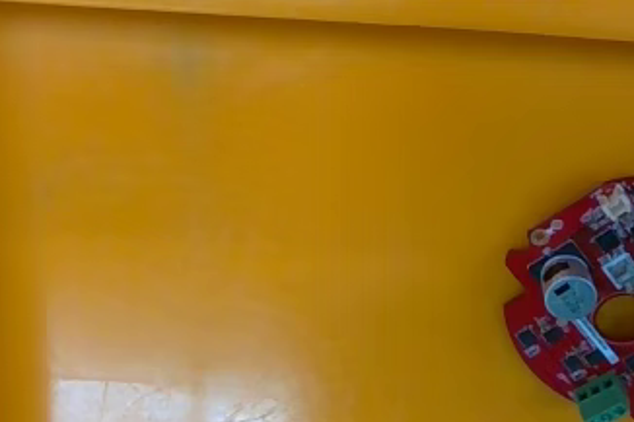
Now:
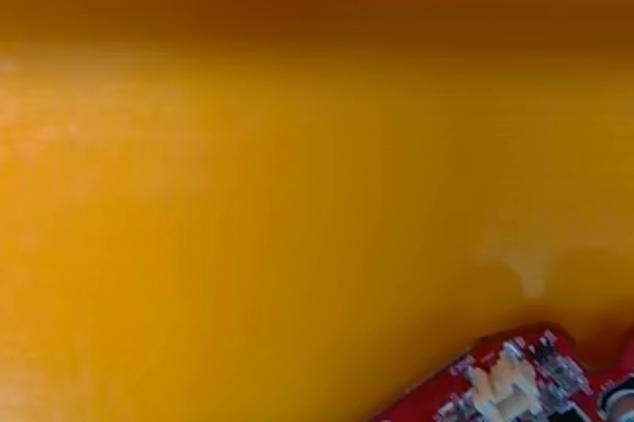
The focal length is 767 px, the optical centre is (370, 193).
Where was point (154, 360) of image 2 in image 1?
[454, 181]
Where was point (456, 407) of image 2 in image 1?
[591, 214]
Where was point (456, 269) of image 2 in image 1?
[595, 149]
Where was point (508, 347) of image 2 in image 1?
[618, 186]
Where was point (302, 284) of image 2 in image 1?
[524, 150]
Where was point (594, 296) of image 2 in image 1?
out of view
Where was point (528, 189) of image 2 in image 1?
[632, 113]
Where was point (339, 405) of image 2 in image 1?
[534, 211]
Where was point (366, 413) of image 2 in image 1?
[546, 217]
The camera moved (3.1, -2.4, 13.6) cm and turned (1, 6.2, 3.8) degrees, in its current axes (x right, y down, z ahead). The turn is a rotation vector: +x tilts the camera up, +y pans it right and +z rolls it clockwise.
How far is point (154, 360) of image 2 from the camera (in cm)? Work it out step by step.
Same point in image 1: (454, 181)
Lens distortion: small
Without the rotation = (454, 181) rotated by (-1, -6.2, -3.8) degrees = (370, 192)
Disparity in x = 370 − 154 = 216 px
Pixels from centre = 370 − 370 = 0 px
Depth = (focal length × move right − pixels from centre × move ahead) / disparity = (767 × 3.1 − 0 × 13.6) / 216 = (2377.7 − 0) / 216 = 2377.7 / 216 = 11.0 cm
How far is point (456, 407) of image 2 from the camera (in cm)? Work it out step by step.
Same point in image 1: (591, 214)
Lens distortion: small
Without the rotation = (591, 214) rotated by (-1, -6.2, -3.8) degrees = (505, 215)
Disparity in y = 215 − 407 = -192 px
Pixels from centre = 215 − 193 = 22 px
Depth = (focal length × move down − pixels from centre × move ahead) / disparity = (767 × (-2.4) − 22 × 13.6) / (-192) = (-1840.8 − 299.2) / (-192) = -2140 / (-192) = 11.1 cm
